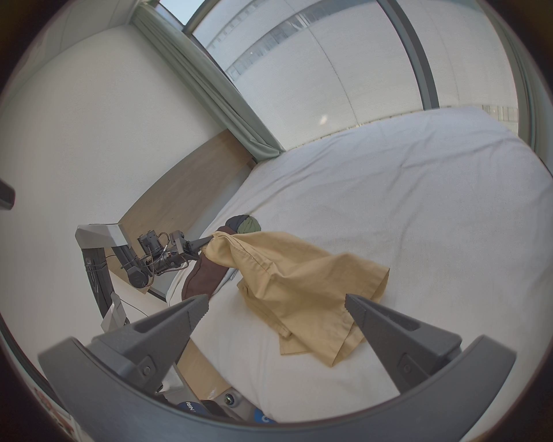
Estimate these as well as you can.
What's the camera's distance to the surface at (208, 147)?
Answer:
Approx. 113.0 centimetres
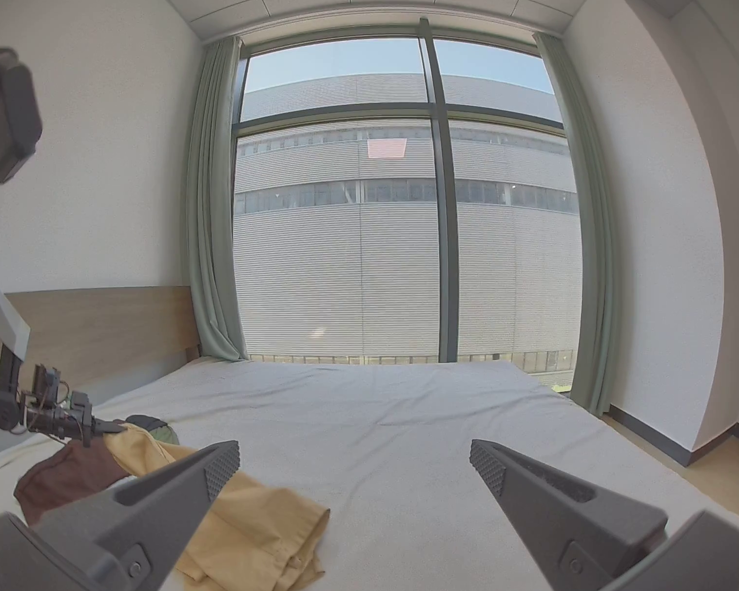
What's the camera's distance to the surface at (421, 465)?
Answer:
Approx. 54.2 centimetres
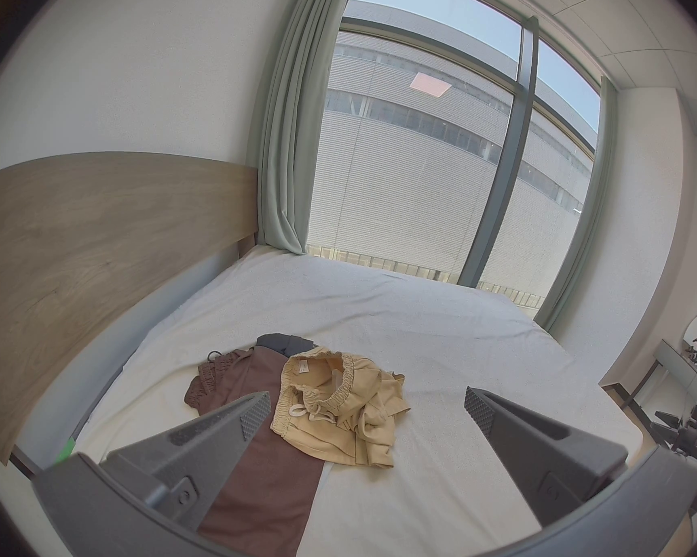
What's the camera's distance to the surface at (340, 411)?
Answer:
Approx. 34.5 centimetres
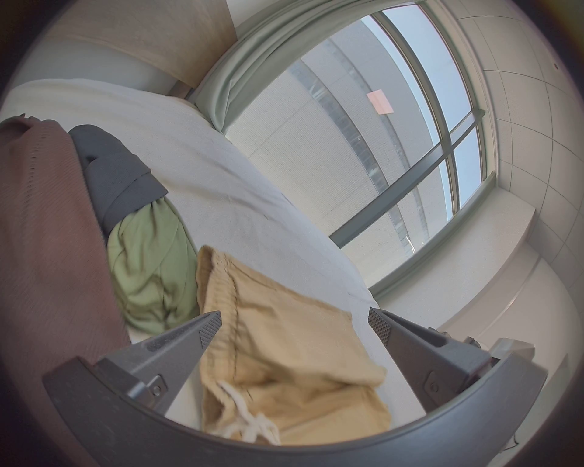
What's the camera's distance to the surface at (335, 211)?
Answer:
Approx. 138.2 centimetres
